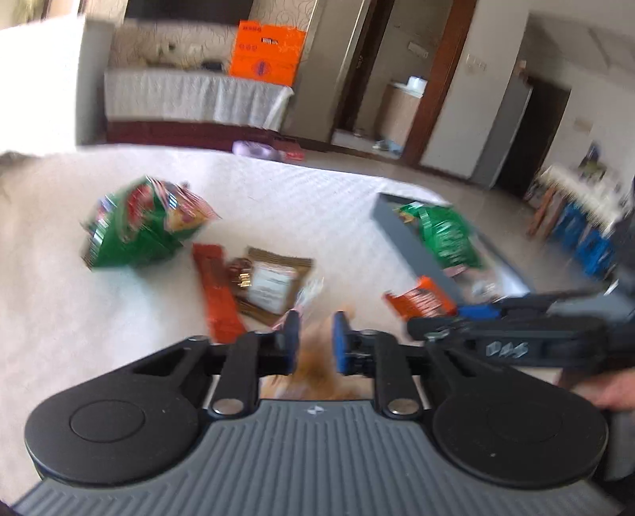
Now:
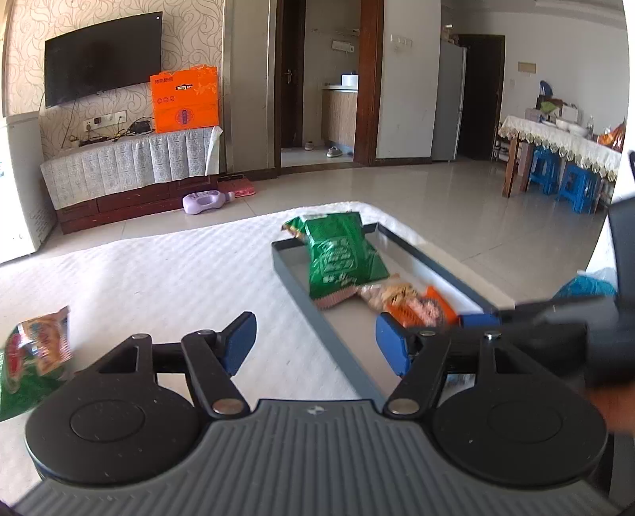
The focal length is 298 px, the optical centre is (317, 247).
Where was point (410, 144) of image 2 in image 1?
[455, 160]
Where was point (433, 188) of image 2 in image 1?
[466, 207]
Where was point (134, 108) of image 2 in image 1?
[211, 46]
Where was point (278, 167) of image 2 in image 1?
[328, 143]
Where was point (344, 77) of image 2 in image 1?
[411, 80]
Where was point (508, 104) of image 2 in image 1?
[555, 154]
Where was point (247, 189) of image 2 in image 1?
[297, 154]
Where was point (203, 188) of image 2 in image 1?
[258, 140]
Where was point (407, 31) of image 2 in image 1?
[484, 55]
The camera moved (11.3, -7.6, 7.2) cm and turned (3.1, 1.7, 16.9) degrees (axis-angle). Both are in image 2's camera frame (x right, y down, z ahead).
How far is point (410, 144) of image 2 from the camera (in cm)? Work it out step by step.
Same point in image 1: (455, 160)
Lens distortion: too large to triangulate
Depth by eye ≈ 289.4 cm
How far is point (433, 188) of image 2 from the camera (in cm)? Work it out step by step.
Same point in image 1: (466, 207)
Lens distortion: too large to triangulate
Depth by eye ≈ 230.7 cm
